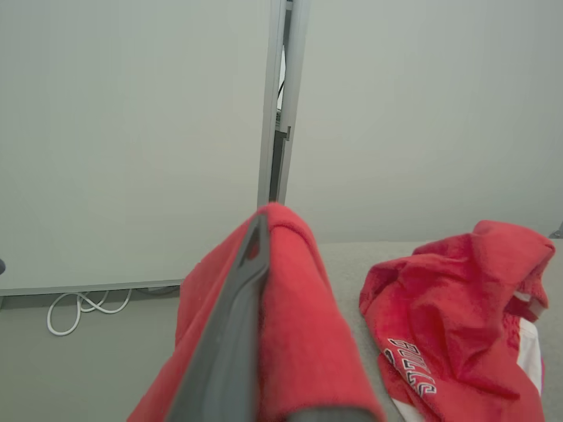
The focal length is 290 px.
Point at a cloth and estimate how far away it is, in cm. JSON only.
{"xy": [448, 298], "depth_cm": 23.6}
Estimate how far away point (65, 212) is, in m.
0.643
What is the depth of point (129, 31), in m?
0.531
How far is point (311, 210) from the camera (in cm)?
77.9
